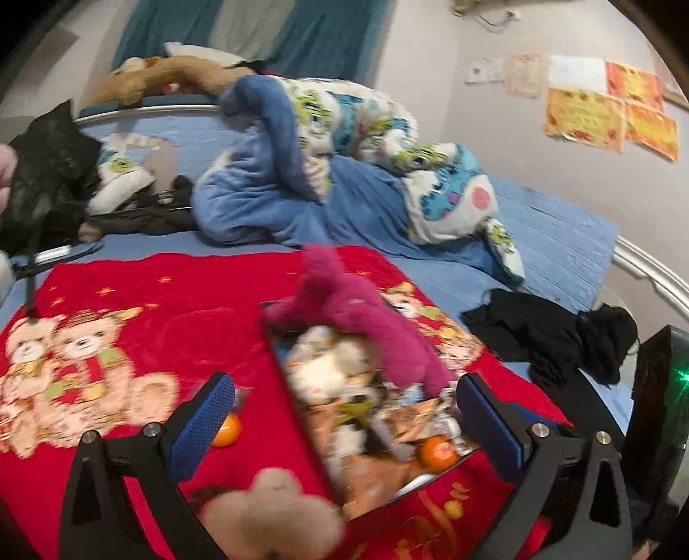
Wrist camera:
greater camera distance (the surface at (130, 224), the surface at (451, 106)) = the surface at (451, 106)
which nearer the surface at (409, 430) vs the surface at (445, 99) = the surface at (409, 430)
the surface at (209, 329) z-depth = 14.1 inches
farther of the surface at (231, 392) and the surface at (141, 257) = the surface at (141, 257)
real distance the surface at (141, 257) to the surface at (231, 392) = 25.1 inches
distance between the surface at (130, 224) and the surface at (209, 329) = 24.5 inches
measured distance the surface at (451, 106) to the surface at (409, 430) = 61.7 inches
